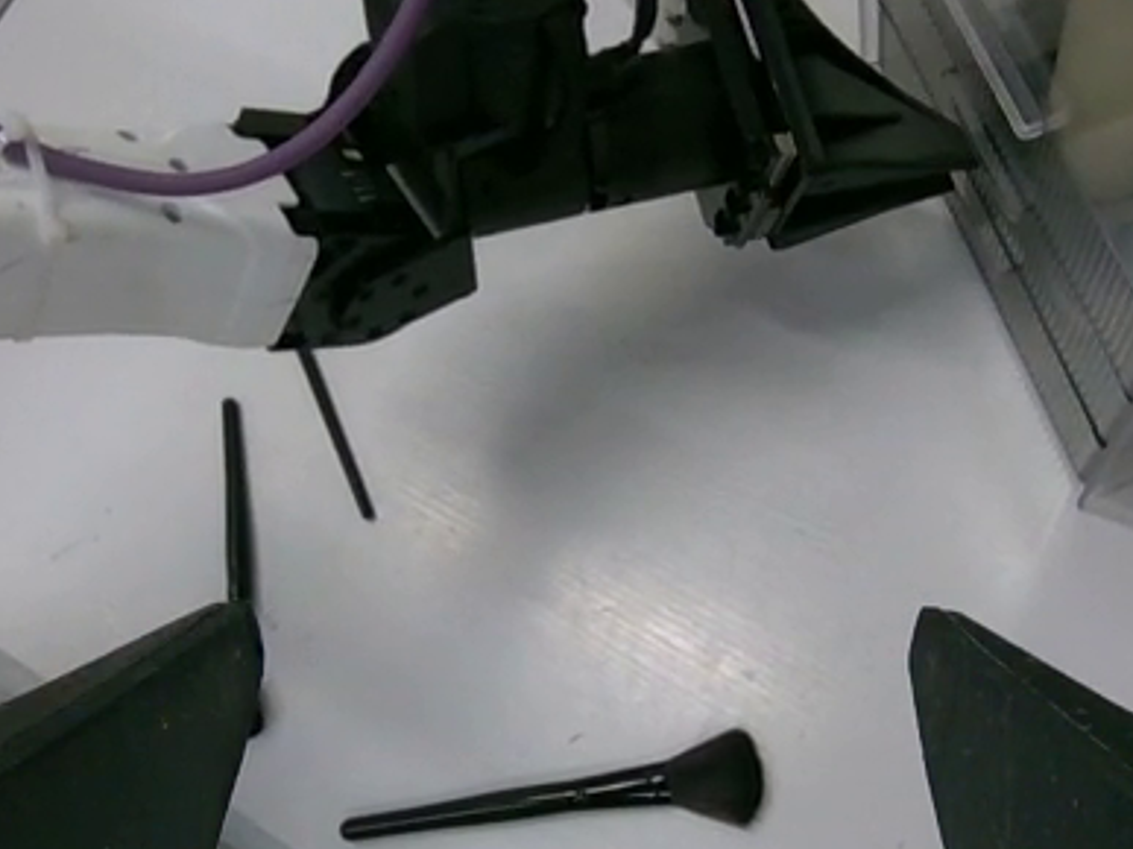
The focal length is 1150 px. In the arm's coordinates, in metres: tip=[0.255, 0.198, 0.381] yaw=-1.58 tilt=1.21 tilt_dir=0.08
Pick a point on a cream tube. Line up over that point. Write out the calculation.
Cream tube: pixel (1125, 39)
Going straight down, the gripper lands at: (810, 801)
Gap right in the picture ≈ 0.119 m
Gap up in the picture ≈ 0.204 m
Picture right, in the arm's axes = (cos(yaw), sin(yaw)) = (cos(-1.58), sin(-1.58)) = (-0.009, -1.000)
Picture up, in the arm's axes = (-sin(yaw), cos(yaw)) = (1.000, -0.009)
Move = gap right × picture right + gap up × picture up = 0.119 × (-0.009, -1.000) + 0.204 × (1.000, -0.009) = (0.203, -0.121) m
New position = tip + move = (0.255, 0.198) + (0.203, -0.121) = (0.458, 0.077) m
Distance to move = √(0.203² + (-0.121)²) = 0.236 m
Already lined up (within 0.02 m)? 0.236 ≥ 0.02, so no
